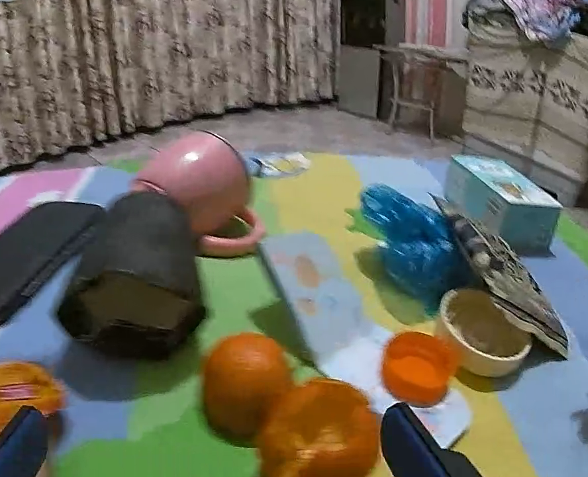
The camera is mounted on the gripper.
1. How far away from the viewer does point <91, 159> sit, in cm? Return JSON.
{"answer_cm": 192.1}
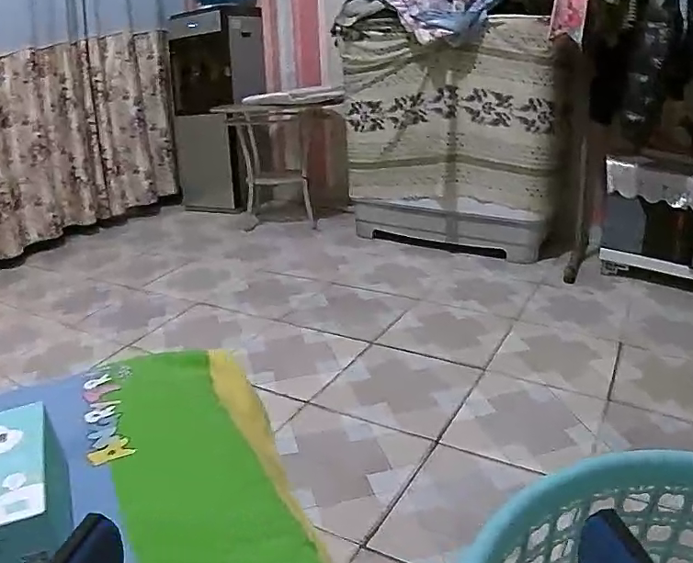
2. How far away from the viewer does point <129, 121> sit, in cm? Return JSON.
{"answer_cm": 264.2}
